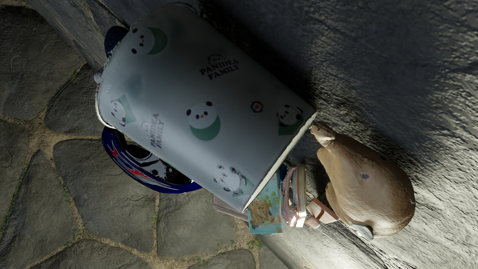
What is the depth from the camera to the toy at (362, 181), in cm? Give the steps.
Opposite edges: (310, 132), (415, 209)
Physical size across the line of sight ~ 17.5 cm
Size in pixels = sqrt((415 - 310)**2 + (209 - 132)**2) = 130 px
Focal length ~ 340 px
Depth = focal length * physical size / size in pixels = 340 * 17.5 / 130 = 45.8 cm
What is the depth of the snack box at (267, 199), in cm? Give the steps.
Opposite edges: (282, 164), (279, 233)
Physical size across the line of sight ~ 15.6 cm
Size in pixels = sqrt((282 - 279)**2 + (233 - 164)**2) = 69 px
Depth = focal length * physical size / size in pixels = 340 * 15.6 / 69 = 76.9 cm
